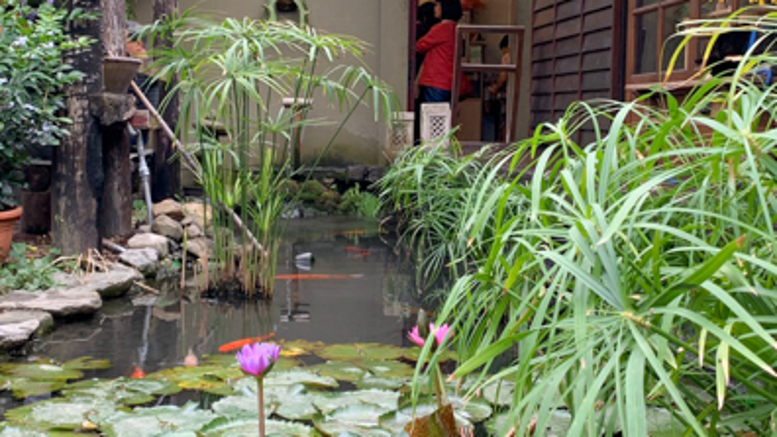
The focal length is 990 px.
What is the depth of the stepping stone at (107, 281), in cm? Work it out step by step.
Edges: (82, 286), (136, 270)
Real size ≈ 23.9 cm
Size in the image = √((136 - 82)² + (286 - 270)²) = 56 px
Depth = focal length × real size / size in the image = 990 × 23.9 / 56 = 422.5 cm
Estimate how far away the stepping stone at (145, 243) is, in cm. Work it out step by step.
Edges: (128, 239), (168, 251)
Real size ≈ 21.5 cm
Size in the image = √((168 - 128)² + (251 - 239)²) = 42 px
Depth = focal length × real size / size in the image = 990 × 21.5 / 42 = 506.8 cm
